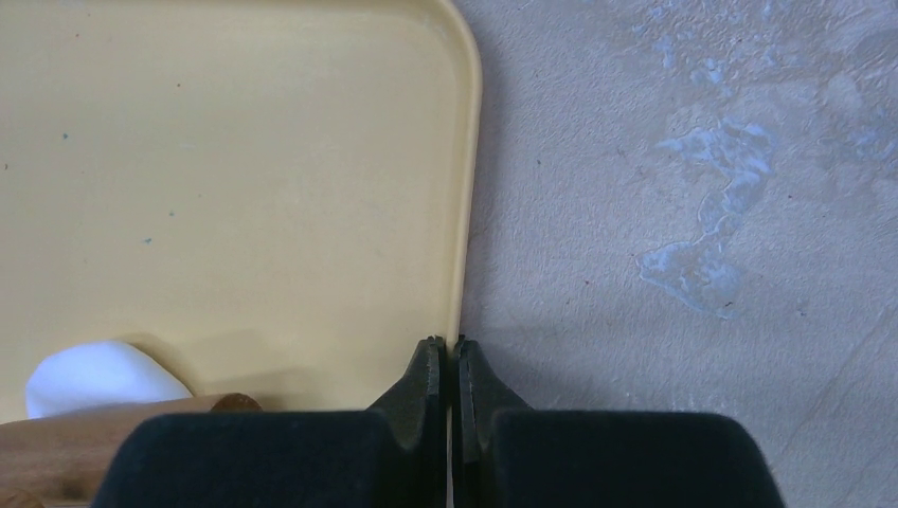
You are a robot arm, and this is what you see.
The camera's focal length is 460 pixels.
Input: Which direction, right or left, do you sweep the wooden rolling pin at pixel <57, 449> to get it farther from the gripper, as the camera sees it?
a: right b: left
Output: b
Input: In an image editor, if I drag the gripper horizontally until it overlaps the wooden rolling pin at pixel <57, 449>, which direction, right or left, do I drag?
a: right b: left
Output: b
